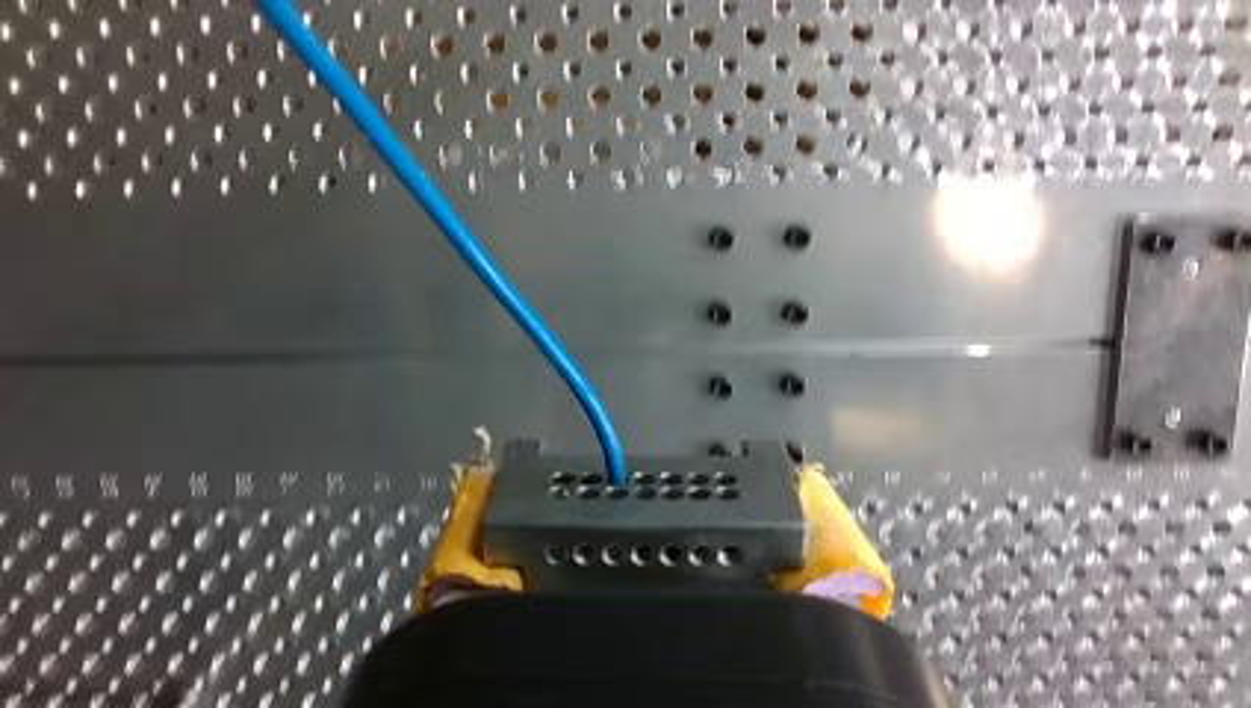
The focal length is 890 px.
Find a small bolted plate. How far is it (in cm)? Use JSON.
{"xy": [1184, 293], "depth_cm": 35.3}
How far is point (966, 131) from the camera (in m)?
0.346
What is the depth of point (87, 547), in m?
0.396
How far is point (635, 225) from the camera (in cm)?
35.8
